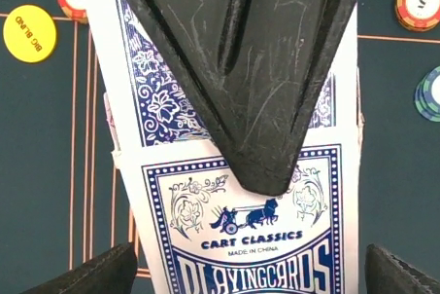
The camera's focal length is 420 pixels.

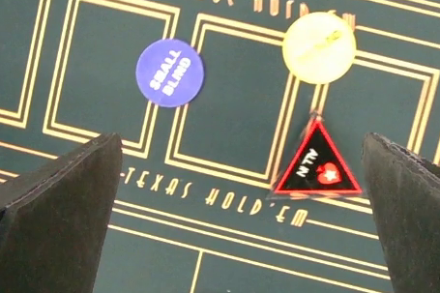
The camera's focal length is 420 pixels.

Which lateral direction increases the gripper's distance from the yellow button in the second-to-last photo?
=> right
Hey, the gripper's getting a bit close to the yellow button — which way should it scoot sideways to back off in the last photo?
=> left
